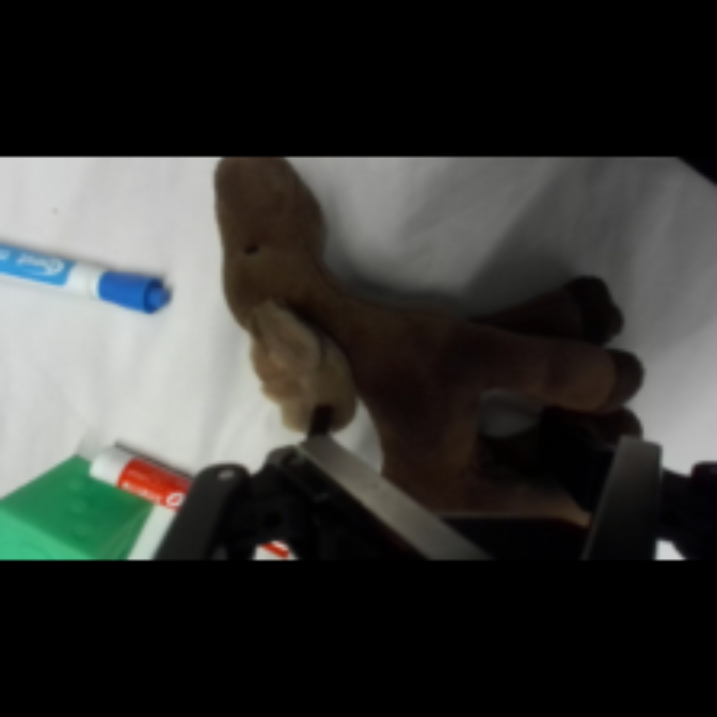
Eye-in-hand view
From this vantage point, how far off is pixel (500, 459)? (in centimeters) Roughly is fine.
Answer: The depth is 19 centimetres.
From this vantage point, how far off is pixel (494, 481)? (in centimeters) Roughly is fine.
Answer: The depth is 16 centimetres.
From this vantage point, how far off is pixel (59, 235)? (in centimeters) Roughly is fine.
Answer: The depth is 20 centimetres.
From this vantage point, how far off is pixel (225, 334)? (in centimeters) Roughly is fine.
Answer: The depth is 20 centimetres.
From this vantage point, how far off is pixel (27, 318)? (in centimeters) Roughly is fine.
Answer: The depth is 21 centimetres.
